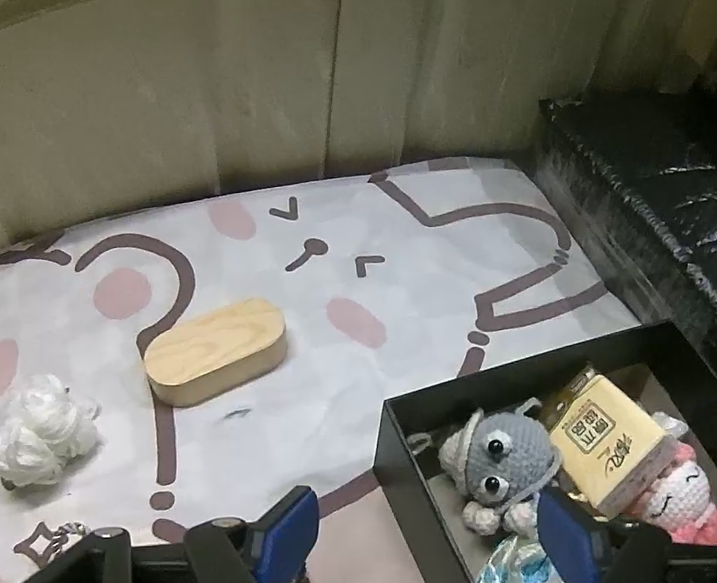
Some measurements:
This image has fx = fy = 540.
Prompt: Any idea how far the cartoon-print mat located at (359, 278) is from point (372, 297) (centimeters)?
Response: 1.9cm.

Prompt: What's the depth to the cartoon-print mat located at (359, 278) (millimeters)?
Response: 383mm.

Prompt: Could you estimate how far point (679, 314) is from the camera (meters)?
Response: 0.335m.

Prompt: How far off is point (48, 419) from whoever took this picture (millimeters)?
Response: 251mm.

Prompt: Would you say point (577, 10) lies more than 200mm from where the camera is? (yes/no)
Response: Yes.

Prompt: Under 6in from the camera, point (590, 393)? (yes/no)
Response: No.

